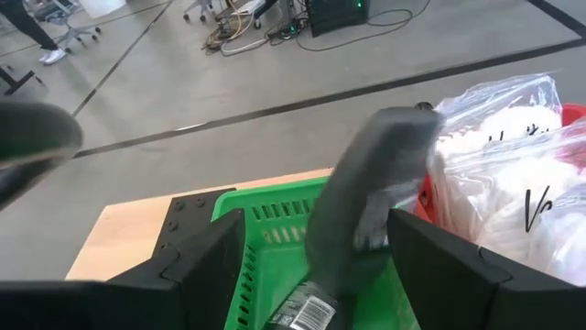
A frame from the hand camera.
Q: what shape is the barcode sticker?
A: roughly rectangular
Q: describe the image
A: A wrist or gripper camera looks past dark fingers and a blurry dark grey object at a green plastic basket, with clear bags of white items on the right and a grey floor with cables behind.
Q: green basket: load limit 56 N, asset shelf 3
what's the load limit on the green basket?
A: The green basket's load limit is 56 N.
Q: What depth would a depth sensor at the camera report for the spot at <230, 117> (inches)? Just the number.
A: 79.6
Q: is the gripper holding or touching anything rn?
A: There's a blurry dark grey object between the fingers, but I can't tell for sure if it's gripped.
